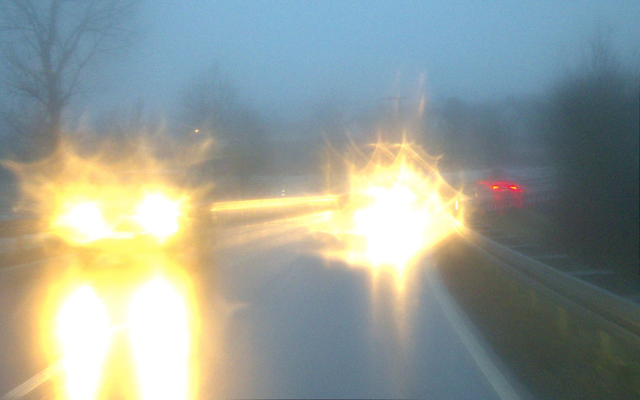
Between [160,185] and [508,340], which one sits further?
[160,185]

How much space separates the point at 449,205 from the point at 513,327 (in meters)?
12.9

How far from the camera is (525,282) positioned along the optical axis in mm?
15504

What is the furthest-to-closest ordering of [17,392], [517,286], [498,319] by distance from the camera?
[517,286]
[498,319]
[17,392]

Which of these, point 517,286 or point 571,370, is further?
point 517,286

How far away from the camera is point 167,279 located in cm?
1953

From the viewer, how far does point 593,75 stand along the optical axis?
38.4 metres

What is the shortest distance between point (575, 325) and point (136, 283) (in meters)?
9.76

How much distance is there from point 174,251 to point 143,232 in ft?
2.00

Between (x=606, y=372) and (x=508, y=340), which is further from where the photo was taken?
(x=508, y=340)

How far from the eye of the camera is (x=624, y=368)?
30.7 feet

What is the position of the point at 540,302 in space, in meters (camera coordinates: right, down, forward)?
(2.69, 1.28, 13.82)

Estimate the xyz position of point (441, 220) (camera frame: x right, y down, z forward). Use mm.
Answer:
(2732, 537, 25249)

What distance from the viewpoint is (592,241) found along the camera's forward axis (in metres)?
28.9

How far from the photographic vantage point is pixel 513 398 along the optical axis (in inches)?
322

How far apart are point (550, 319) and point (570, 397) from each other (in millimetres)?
4895

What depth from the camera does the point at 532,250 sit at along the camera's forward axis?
44.0ft

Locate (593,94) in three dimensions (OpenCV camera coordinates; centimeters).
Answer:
(914, -334, 3784)

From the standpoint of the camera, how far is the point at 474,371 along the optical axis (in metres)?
9.62

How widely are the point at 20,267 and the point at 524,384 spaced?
1149 centimetres

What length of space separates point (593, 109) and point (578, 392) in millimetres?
31017

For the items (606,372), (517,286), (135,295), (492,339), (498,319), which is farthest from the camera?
(135,295)

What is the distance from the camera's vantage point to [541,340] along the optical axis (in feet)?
37.6
